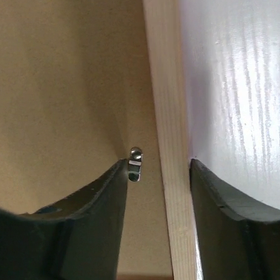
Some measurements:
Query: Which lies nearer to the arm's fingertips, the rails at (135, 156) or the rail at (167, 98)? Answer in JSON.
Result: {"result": "rails"}
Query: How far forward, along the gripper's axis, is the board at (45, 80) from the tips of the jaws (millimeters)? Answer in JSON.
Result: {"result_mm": 38}
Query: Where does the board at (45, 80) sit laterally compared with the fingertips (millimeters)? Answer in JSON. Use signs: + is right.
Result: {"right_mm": -68}
